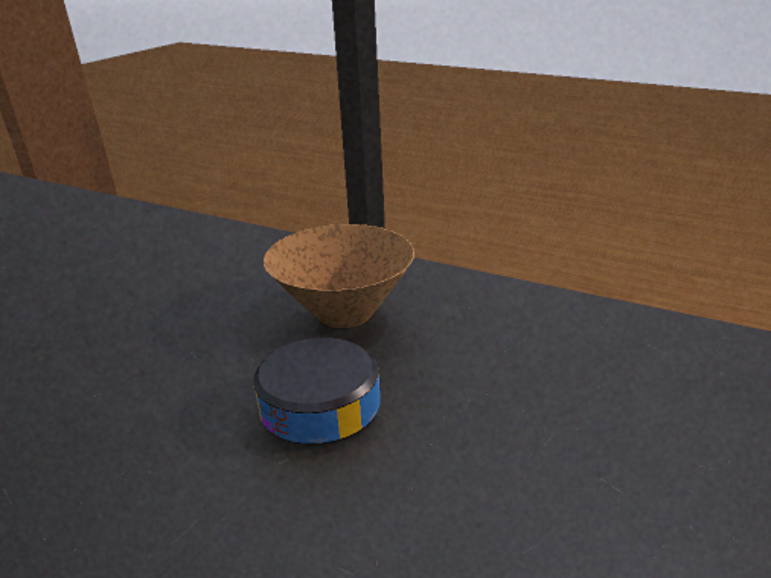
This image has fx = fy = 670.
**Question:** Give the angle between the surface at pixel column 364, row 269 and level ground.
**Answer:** 56 degrees

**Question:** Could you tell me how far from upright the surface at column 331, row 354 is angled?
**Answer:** 90 degrees

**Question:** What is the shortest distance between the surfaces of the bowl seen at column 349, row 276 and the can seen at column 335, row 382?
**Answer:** 36 mm

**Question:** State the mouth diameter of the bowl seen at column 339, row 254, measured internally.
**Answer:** 122 mm

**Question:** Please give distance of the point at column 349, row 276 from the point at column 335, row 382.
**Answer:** 183 mm

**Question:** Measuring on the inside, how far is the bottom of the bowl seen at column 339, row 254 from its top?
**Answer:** 53 mm

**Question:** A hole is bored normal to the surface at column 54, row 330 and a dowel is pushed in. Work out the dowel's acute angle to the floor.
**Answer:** 90 degrees

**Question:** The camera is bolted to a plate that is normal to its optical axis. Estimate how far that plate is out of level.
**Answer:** 61 degrees

